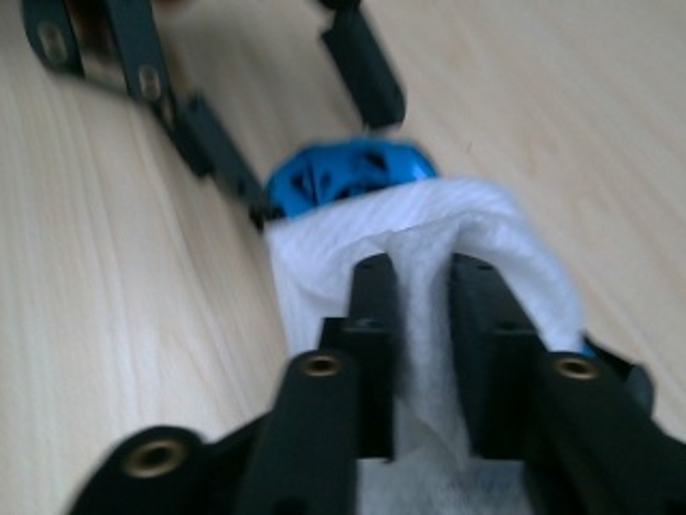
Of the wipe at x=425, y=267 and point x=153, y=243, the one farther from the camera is point x=153, y=243.
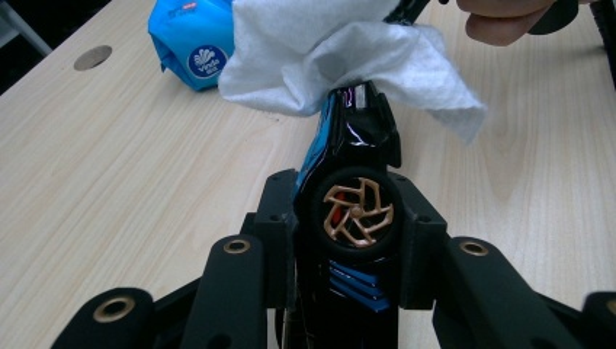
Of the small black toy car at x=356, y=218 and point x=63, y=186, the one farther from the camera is point x=63, y=186.
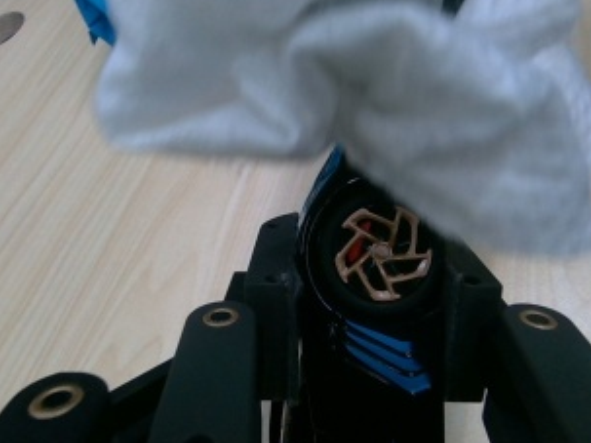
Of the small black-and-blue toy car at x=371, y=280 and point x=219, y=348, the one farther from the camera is the small black-and-blue toy car at x=371, y=280.
